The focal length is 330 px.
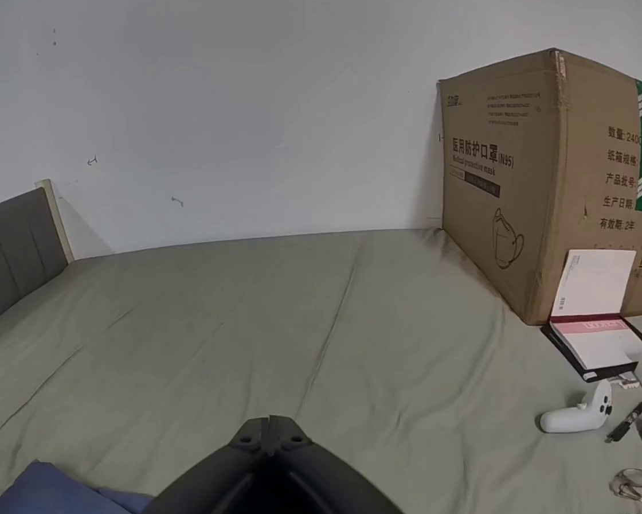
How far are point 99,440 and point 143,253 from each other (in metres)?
0.871

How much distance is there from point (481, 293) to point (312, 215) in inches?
24.37

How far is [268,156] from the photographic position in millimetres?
1033

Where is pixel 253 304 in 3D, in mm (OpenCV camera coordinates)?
(-145, 101, 682)

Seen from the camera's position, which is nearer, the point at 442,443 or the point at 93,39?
the point at 442,443

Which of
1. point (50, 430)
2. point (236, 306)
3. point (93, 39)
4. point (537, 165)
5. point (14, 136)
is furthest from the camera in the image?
point (14, 136)

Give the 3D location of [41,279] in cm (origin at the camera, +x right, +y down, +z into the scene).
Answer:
(-106.2, 6.4, 92.9)

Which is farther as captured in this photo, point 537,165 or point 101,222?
point 101,222

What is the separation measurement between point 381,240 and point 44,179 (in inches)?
53.95

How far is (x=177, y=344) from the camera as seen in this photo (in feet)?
1.813

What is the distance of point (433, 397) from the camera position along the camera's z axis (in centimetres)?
41.6

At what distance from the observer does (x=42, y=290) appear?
0.855 metres

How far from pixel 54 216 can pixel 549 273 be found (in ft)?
5.328

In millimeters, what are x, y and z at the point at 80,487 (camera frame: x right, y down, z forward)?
(-287, 284, 253)

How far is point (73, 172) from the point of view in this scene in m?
1.016

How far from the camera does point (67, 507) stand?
0.223 metres

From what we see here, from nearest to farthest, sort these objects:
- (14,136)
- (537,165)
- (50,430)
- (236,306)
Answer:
(50,430)
(537,165)
(236,306)
(14,136)

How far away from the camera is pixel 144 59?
881 mm

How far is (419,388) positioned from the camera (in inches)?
17.08

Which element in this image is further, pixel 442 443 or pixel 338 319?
pixel 338 319

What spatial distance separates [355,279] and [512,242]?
36.7cm

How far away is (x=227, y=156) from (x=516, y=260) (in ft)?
2.935

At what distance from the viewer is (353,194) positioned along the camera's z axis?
108.3cm
